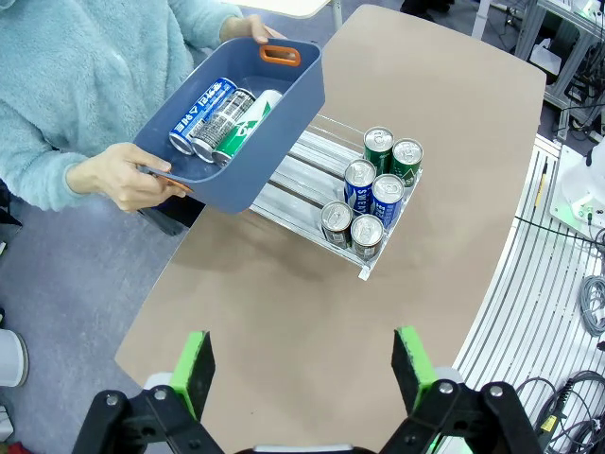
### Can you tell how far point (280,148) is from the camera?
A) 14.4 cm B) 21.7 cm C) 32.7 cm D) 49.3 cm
D

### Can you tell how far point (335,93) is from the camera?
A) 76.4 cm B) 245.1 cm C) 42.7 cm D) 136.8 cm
A

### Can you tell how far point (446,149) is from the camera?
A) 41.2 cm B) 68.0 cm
B

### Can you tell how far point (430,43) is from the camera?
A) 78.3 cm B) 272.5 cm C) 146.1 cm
A

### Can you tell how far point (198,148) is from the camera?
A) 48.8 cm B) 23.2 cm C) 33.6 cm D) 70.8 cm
A

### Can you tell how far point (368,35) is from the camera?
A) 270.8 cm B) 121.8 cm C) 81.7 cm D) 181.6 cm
C

